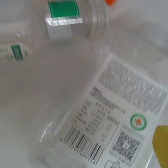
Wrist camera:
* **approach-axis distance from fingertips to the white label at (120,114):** 4 centimetres.
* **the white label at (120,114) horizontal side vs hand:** Right.
